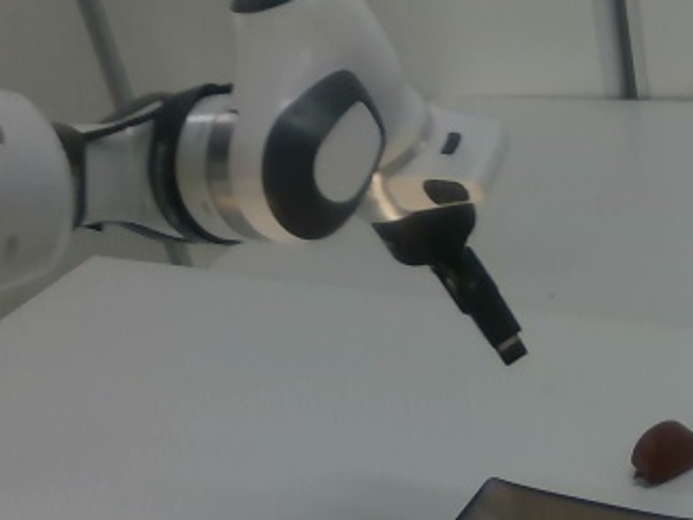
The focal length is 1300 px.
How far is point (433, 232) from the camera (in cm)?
95.3
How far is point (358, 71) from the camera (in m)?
0.848
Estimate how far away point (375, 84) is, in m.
0.860
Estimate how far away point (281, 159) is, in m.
0.794
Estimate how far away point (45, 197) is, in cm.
63.6
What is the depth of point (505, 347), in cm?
102.0
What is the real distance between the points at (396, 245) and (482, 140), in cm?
11.0
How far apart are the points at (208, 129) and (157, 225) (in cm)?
8.4
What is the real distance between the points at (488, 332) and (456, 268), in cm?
5.4
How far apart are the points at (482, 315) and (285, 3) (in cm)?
27.4
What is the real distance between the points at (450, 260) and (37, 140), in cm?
38.5
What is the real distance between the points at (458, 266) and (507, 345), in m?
0.080
